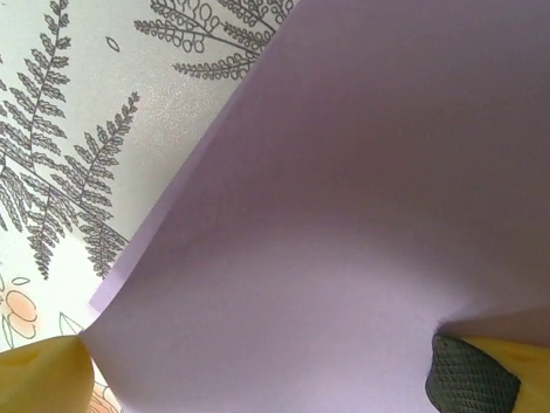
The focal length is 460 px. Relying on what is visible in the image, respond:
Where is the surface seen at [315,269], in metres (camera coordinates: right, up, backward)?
(0.008, -0.012, -0.090)

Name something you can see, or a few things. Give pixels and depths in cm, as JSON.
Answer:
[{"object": "paper", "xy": [393, 169], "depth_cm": 7.7}]

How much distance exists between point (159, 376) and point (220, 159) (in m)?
0.064

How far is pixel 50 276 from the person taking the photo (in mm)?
119

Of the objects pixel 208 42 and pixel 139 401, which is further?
pixel 139 401

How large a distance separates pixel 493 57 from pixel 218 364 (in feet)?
0.280

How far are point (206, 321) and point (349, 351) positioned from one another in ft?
0.104

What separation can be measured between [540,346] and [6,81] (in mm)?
118

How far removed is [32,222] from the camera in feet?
0.367

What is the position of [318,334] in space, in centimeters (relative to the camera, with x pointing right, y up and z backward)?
(0.9, -2.6, -9.6)

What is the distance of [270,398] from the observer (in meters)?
0.108

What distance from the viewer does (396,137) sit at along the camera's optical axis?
7.4 centimetres

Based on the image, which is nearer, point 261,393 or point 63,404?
point 63,404

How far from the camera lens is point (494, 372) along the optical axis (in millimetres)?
78

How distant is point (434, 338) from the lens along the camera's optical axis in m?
0.090

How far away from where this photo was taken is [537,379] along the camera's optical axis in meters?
0.071

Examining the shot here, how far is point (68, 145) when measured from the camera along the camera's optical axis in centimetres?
9.8
